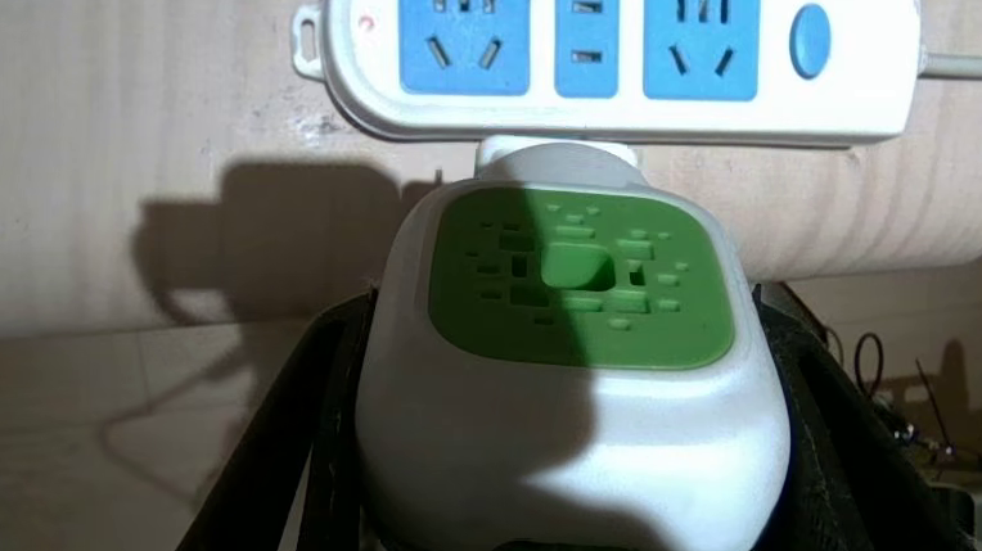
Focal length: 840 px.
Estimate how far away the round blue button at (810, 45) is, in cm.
23.0
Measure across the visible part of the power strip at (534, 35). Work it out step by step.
Physical size ≈ 18.3 cm
Endpoints: (292, 30), (920, 44)
Size in the image = √((920 − 292)² + (44 − 30)²) = 628 px
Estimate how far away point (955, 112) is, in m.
0.283
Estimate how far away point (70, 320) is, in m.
0.248
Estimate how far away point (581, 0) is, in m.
0.225
